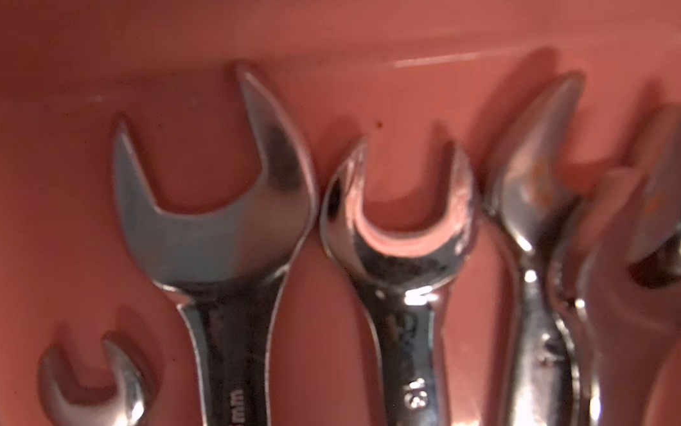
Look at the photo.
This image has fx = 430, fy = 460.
Please report the distance between the lens and point (191, 322). (Unit: mm) Just the number. Answer: 74
Say the depth of point (299, 116). (Unit: mm) Just the number. Answer: 75
Guess how far point (421, 278) is from the lens. (Unit: mm) Just the number. Answer: 77
